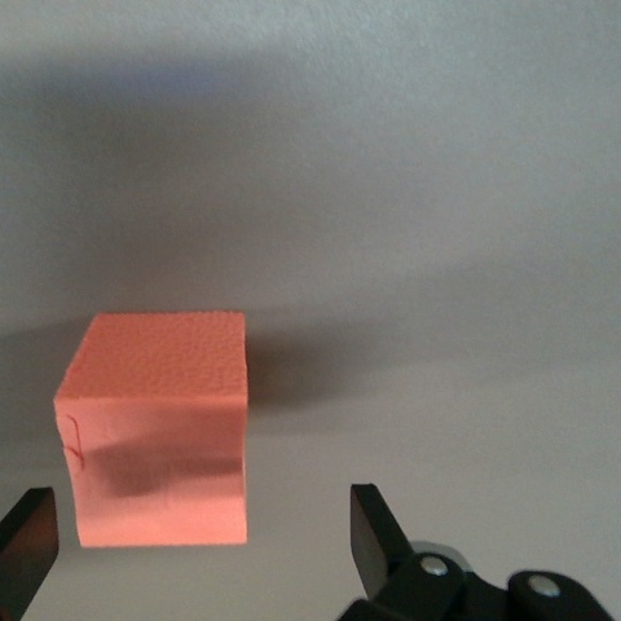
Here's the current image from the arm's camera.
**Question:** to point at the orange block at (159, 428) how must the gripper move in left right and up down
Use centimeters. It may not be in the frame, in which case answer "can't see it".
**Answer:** 1.4 left, then 2.2 up

